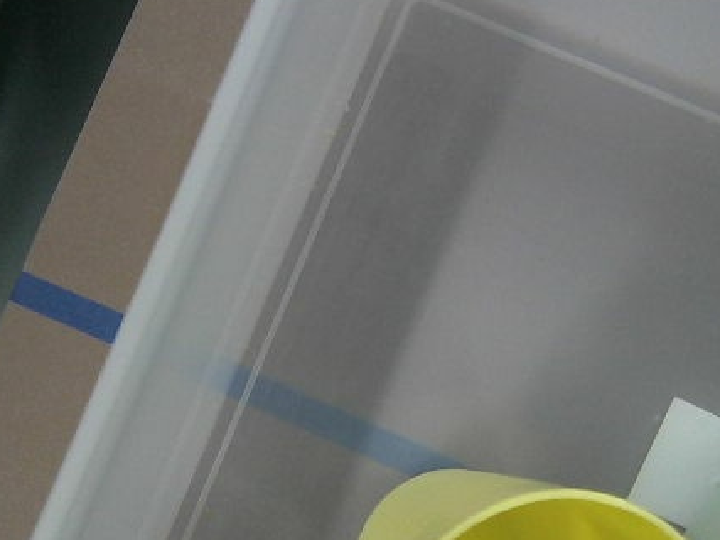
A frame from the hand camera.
**Question:** In the actual world, pixel (575, 206) is how far from pixel (233, 365)? Reply in plain English.
**Answer:** 11.5 centimetres or so.

**Question:** Find the distance between pixel (375, 37) and pixel (26, 456). Reply in plain English.
**Answer:** Straight line: 16.7 centimetres.

**Question:** Tell me the distance from the viewpoint to pixel (26, 456). Reply in plain English.
**Answer:** I'd estimate 23.8 centimetres.

